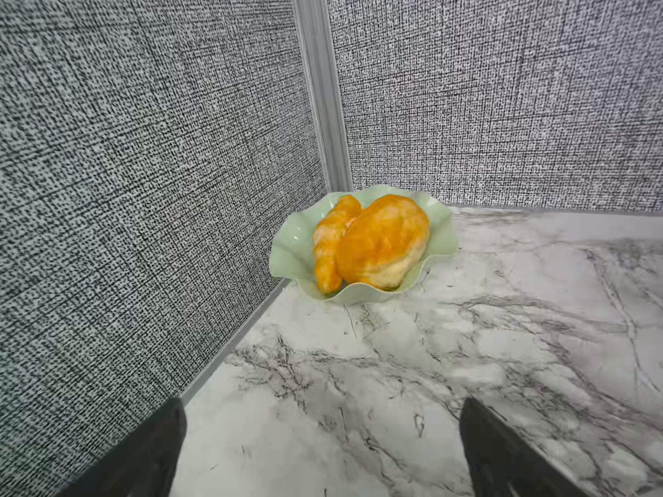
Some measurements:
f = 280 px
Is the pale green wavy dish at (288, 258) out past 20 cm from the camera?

yes

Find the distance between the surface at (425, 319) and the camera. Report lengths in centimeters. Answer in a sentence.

The distance between the lens and the surface at (425, 319) is 29.4 cm.

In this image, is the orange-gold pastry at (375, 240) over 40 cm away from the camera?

no

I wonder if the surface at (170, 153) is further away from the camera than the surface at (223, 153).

no

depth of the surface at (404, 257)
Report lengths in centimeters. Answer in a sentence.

From the viewpoint of this photo, the surface at (404, 257) is 27.9 cm away.

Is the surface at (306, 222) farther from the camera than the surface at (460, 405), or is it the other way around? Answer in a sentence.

Measured from the camera, the farther of the surface at (306, 222) and the surface at (460, 405) is the surface at (306, 222).

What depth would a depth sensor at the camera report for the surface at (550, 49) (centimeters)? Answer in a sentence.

The image puts the surface at (550, 49) at a depth of 38.5 cm.

